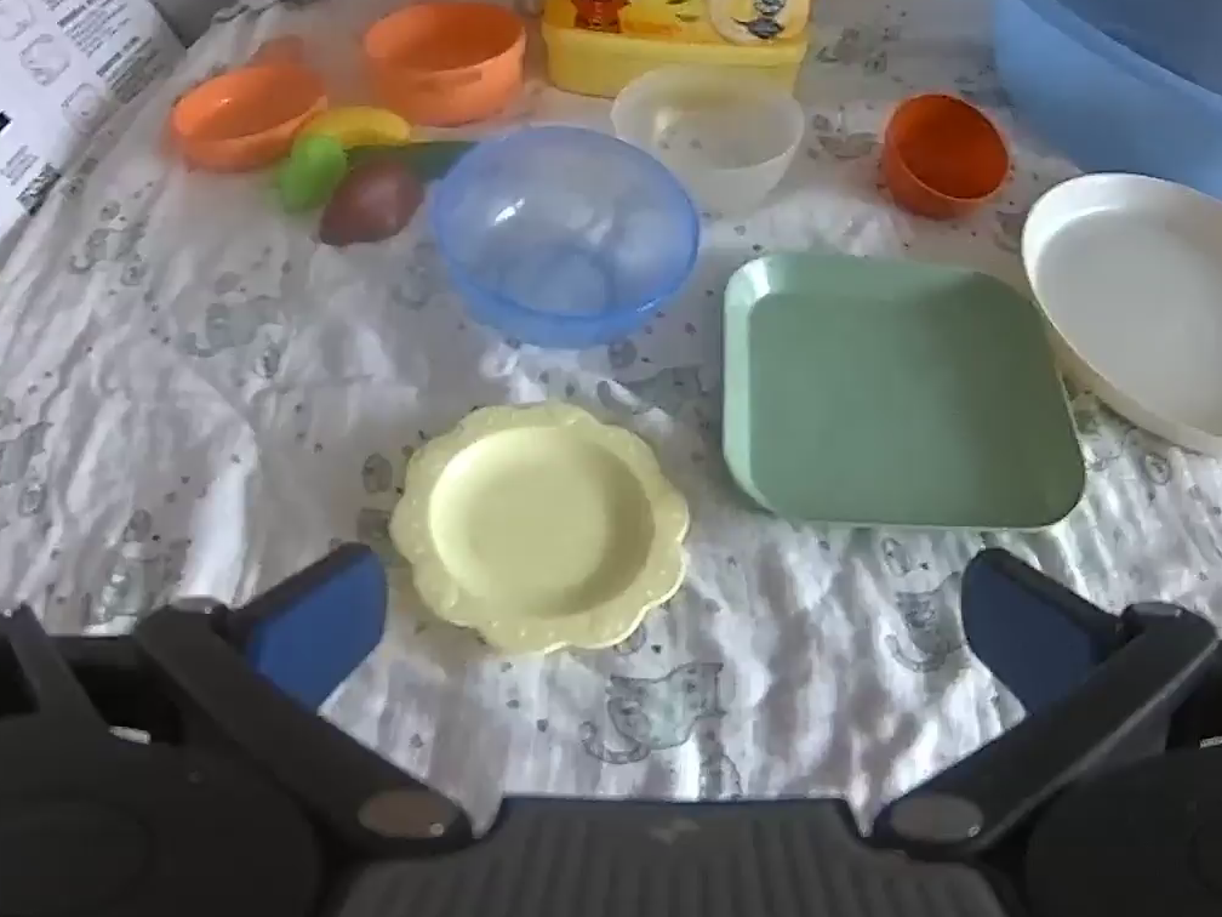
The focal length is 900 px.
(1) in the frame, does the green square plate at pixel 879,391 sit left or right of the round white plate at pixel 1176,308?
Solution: left
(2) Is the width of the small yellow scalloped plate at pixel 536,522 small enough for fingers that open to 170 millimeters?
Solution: yes
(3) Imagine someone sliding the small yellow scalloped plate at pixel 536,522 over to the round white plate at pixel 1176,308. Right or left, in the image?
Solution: right
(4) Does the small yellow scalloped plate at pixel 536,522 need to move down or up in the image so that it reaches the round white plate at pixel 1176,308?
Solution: up
